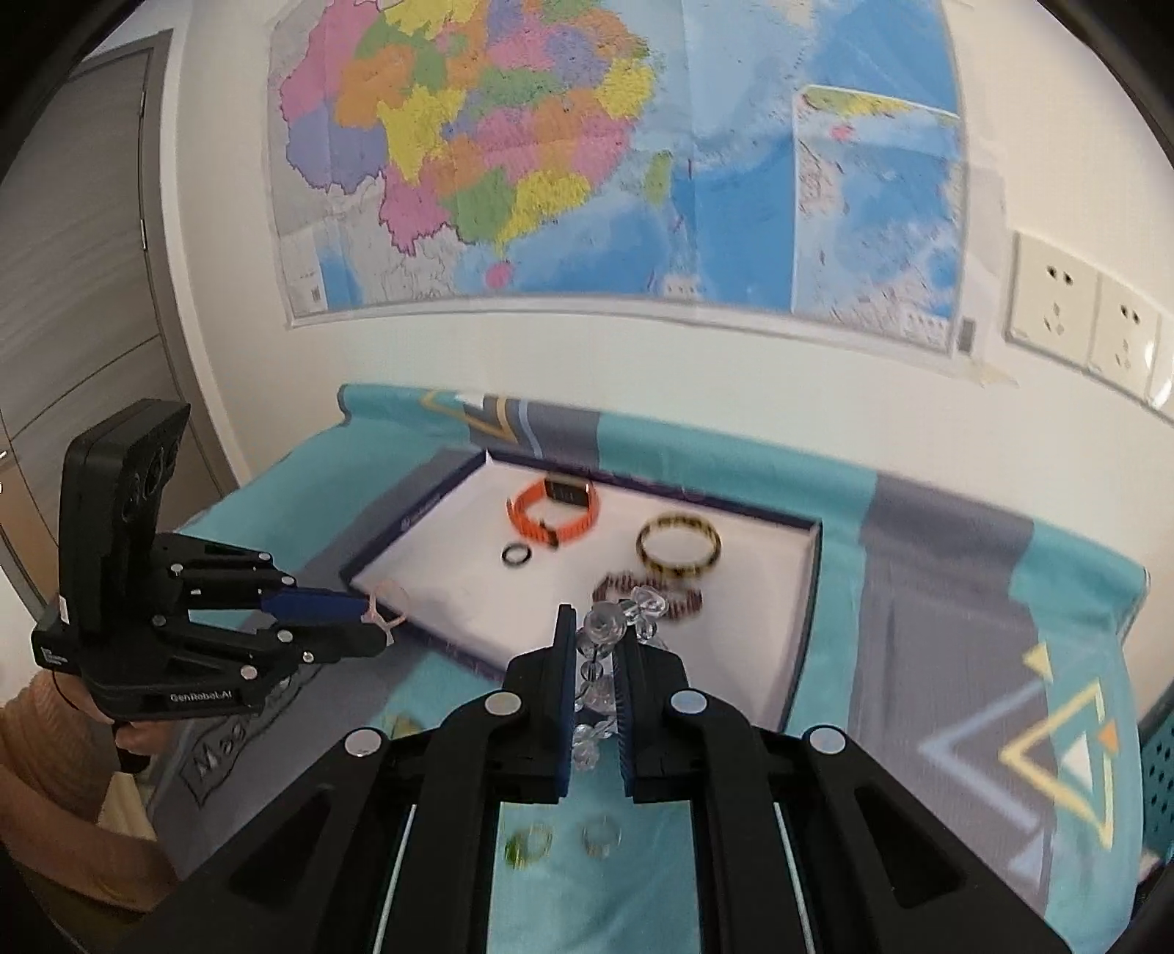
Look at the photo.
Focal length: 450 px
Input: Does the orange smartwatch near 569,492 surpass 0.05 metres in width?
Output: Yes.
Input: Give me the direct distance from the map near 772,157 to the orange smartwatch near 569,492.
Output: About 0.311 metres.
Input: please estimate depth for the orange smartwatch near 569,492
Output: About 0.364 metres.
